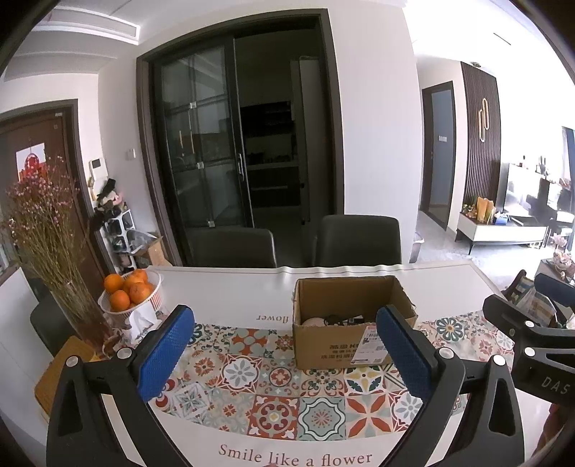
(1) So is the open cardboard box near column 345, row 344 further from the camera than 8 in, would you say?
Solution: Yes
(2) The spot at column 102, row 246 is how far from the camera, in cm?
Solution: 159.3 cm
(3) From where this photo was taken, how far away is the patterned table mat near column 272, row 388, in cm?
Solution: 39.9 cm
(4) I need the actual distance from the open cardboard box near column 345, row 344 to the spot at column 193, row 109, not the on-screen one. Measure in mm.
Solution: 1813 mm
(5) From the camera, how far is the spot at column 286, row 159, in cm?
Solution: 325.8 cm
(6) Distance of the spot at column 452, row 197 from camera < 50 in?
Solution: No
